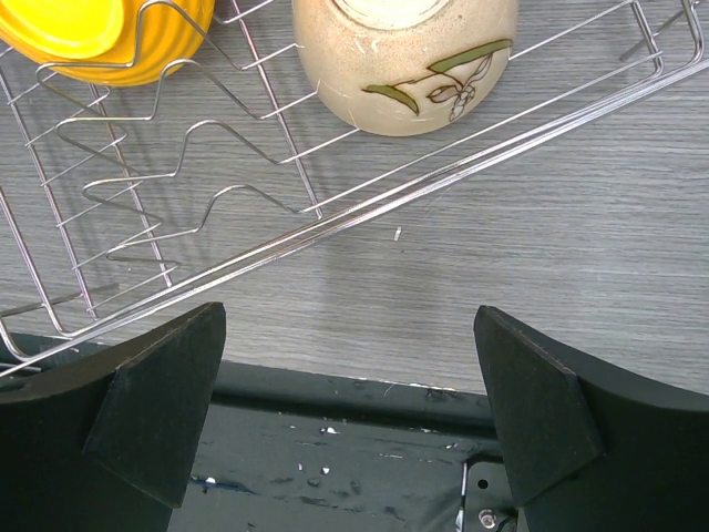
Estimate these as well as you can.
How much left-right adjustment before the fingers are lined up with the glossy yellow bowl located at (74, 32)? left 12.8cm
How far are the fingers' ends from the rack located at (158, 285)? 20.7cm
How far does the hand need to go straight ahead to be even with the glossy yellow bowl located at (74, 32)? 12.8cm
